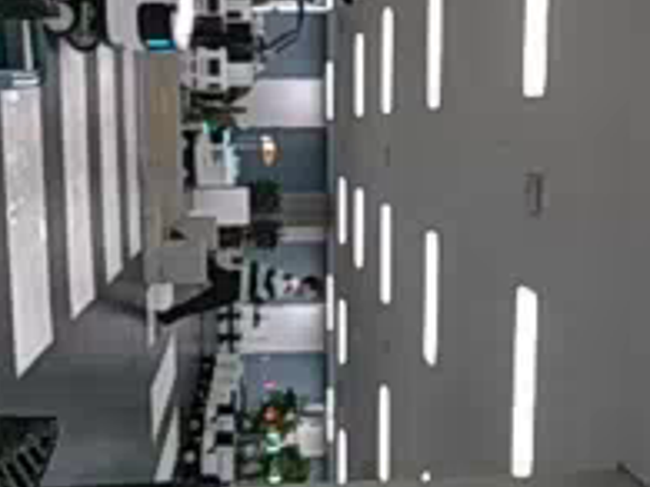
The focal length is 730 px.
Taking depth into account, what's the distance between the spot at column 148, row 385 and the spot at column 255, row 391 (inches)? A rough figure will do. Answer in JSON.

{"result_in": 219}

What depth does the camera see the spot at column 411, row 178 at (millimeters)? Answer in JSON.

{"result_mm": 7574}

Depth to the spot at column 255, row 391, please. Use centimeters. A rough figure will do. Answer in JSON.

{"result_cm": 1210}

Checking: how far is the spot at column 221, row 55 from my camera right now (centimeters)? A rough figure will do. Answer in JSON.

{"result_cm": 891}

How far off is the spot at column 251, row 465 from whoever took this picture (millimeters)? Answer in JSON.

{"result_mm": 10101}

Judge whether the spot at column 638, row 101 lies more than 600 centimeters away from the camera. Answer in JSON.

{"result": false}

